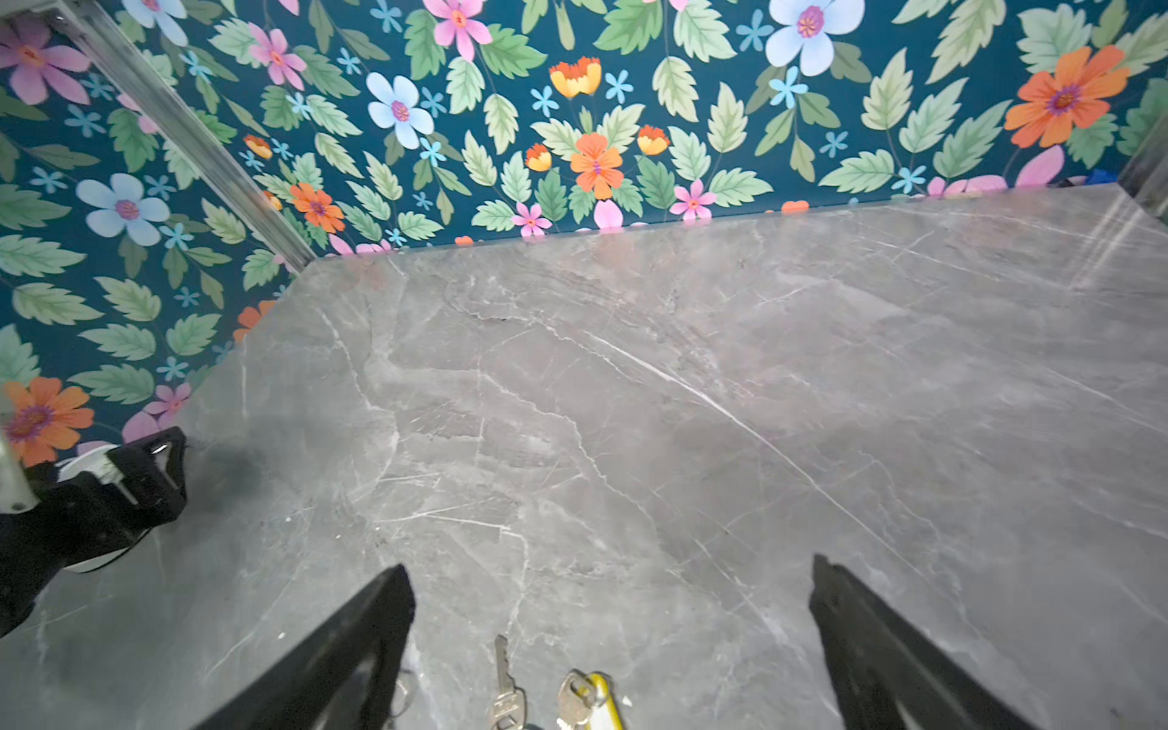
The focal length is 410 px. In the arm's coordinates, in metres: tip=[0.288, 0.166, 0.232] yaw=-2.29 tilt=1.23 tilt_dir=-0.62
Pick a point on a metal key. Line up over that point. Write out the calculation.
Metal key: at (505, 703)
Going straight down, the gripper lands at: (699, 692)
Gap right in the picture ≈ -0.126 m
Gap up in the picture ≈ -0.003 m
Picture right, in the arm's axes = (cos(yaw), sin(yaw)) = (cos(-2.29), sin(-2.29)) = (-0.659, -0.752)
Picture up, in the arm's axes = (-sin(yaw), cos(yaw)) = (0.752, -0.659)
Move = gap right · picture right + gap up · picture up = -0.126 · (-0.659, -0.752) + (-0.003) · (0.752, -0.659) = (0.081, 0.097) m
Target = tip + move = (0.288, 0.166) + (0.081, 0.097) = (0.369, 0.263) m
Distance to move = √(0.081² + 0.097²) = 0.126 m
Already lined up (within 0.02 m)? 0.126 ≥ 0.02, so no
